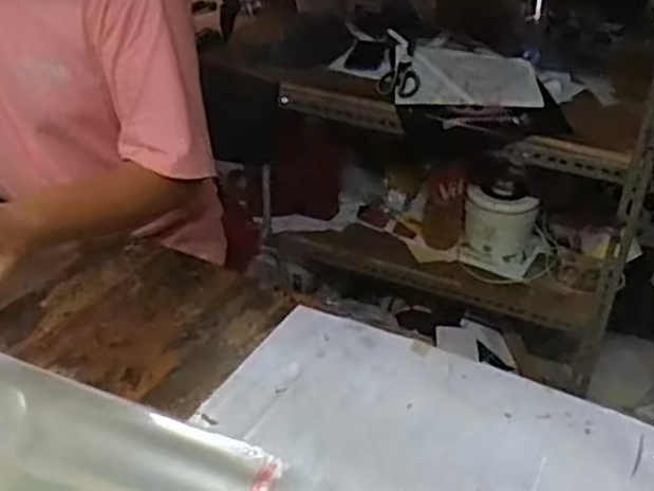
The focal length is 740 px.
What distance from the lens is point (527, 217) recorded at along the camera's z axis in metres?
1.715

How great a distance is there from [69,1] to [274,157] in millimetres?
881

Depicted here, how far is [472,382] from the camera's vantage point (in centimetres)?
78.1

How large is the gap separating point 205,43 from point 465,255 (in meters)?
0.785

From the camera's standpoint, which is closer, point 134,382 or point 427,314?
point 134,382

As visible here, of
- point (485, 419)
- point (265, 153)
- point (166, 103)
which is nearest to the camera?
point (485, 419)

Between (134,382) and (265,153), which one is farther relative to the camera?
(265,153)

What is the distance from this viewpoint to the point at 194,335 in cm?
88.2

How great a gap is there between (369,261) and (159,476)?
1.177 m

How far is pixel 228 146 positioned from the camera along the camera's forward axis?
1.736 metres

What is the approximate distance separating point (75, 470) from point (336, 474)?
0.227 m

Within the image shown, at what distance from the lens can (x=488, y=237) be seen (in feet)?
5.678

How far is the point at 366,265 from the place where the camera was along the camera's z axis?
1.783 meters

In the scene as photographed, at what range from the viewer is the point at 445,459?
0.696 meters

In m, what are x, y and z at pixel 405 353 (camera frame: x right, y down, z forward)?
(0.087, 0.121, 0.823)

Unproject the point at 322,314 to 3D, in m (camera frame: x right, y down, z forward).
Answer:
(-0.005, 0.083, 0.891)

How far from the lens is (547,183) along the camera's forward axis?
1913 millimetres

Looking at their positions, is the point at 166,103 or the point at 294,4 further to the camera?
the point at 294,4

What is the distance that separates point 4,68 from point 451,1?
1.308 meters

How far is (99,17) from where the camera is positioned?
921mm

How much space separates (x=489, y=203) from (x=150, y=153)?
38.89 inches

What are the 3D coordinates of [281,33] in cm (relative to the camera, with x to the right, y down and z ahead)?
(-11.5, -54.0, 189.9)

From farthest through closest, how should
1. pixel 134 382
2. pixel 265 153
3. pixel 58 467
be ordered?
1. pixel 265 153
2. pixel 134 382
3. pixel 58 467
